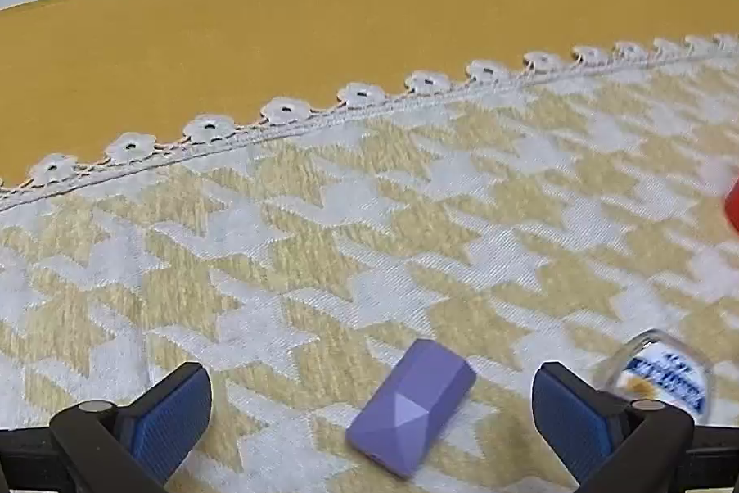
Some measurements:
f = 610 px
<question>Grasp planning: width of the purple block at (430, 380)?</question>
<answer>Approximately 0.021 m</answer>
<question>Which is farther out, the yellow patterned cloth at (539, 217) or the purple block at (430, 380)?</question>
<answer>The yellow patterned cloth</answer>
